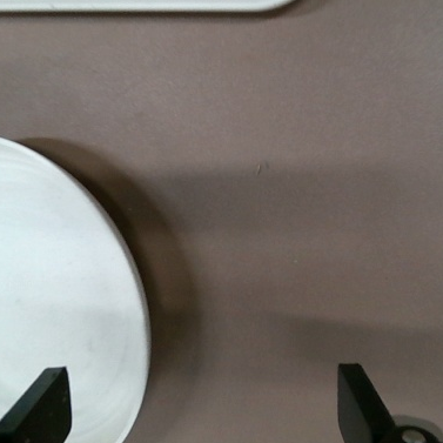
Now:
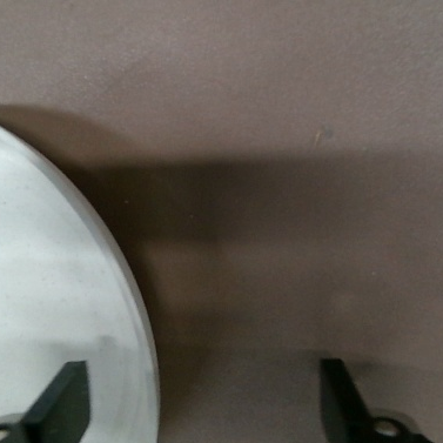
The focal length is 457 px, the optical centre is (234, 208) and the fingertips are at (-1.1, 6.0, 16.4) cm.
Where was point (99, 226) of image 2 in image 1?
[111, 226]
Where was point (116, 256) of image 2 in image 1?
[123, 248]
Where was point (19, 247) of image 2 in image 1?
[52, 240]
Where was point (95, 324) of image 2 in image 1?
[107, 296]
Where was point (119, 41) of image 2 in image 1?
[126, 98]
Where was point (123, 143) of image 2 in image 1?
[128, 167]
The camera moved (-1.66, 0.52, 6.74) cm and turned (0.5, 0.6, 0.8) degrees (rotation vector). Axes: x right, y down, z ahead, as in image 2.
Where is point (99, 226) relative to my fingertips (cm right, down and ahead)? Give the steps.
In image 1: (111, 226)
Lens distortion: small
Without the rotation = (111, 226) rotated by (-0.5, -0.6, -0.8) degrees = (106, 232)
Shift in x = 106 - 99 = 7 px, too small to triangulate
Depth ≈ 15.9 cm
Right of the camera = (x - centre x) · depth / focal length = (99 - 234) · 15.9 / 457 = -4.7 cm
Down from the camera = (y - centre y) · depth / focal length = (226 - 208) · 15.9 / 457 = 0.6 cm
Offset = (right, down, depth) - fingertips = (-4.7, 0.6, 15.9) - (-1.1, 6.0, 16.4) = (-3.6, -5.4, -0.5) cm
Is that point where the fingertips would close? no
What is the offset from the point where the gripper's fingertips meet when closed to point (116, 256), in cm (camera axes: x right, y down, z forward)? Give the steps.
In image 1: (123, 248)
Lens distortion: small
Without the rotation = (123, 248) rotated by (-0.5, -0.6, -0.8) degrees = (118, 254)
Shift in x = 118 - 116 = 2 px, too small to triangulate
Depth ≈ 16.0 cm
Right of the camera = (x - centre x) · depth / focal length = (116 - 234) · 16.0 / 457 = -4.1 cm
Down from the camera = (y - centre y) · depth / focal length = (256 - 208) · 16.0 / 457 = 1.7 cm
Offset = (right, down, depth) - fingertips = (-4.1, 1.7, 16.0) - (-1.1, 6.0, 16.4) = (-3.0, -4.3, -0.4) cm
Is that point where the fingertips would close? no
